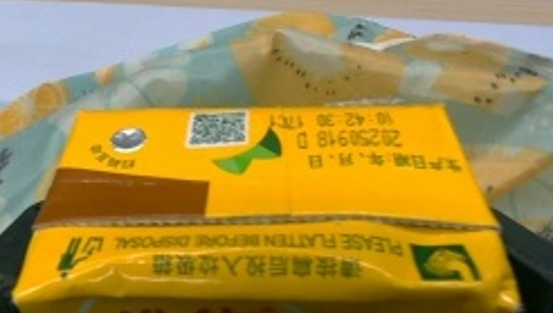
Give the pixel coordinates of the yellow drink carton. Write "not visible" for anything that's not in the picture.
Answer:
<264, 260>
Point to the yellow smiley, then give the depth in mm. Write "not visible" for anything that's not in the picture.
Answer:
not visible
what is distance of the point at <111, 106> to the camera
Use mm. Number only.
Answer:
109
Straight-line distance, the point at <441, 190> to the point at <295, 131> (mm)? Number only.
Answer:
21
